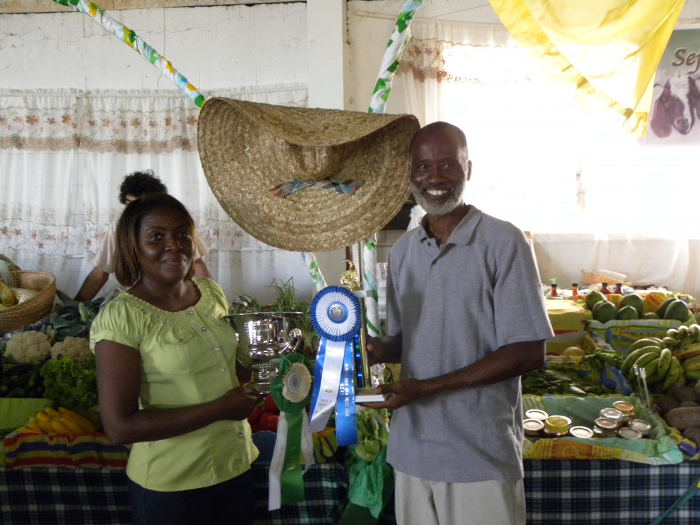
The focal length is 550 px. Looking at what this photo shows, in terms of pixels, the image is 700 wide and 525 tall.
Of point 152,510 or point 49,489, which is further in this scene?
point 49,489

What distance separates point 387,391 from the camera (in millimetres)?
1239

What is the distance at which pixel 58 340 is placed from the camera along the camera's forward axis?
9.16ft

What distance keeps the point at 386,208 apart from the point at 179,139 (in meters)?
3.26

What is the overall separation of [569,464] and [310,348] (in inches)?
52.3

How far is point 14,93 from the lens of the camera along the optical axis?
4387mm

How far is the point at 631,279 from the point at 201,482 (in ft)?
14.6

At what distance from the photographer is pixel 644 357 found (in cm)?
252

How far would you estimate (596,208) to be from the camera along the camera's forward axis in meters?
4.65

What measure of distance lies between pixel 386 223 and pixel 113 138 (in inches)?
139

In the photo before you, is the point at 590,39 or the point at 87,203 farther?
the point at 87,203

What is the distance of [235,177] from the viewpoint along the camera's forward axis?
1.62 metres

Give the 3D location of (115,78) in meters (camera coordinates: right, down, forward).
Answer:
(-1.91, -1.50, 4.46)

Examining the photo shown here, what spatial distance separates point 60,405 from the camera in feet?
7.18

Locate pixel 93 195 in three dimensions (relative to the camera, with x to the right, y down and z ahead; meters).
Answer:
(-2.06, -0.54, 4.41)

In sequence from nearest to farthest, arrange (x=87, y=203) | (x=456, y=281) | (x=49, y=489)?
1. (x=456, y=281)
2. (x=49, y=489)
3. (x=87, y=203)

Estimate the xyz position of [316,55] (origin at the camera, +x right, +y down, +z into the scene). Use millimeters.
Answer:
(-261, -1602, 4230)

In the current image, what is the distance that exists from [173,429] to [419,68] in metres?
3.88

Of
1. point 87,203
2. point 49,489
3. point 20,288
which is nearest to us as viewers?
point 49,489

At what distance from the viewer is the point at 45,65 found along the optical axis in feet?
14.7

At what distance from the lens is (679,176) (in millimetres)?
4562

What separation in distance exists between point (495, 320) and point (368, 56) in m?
3.68
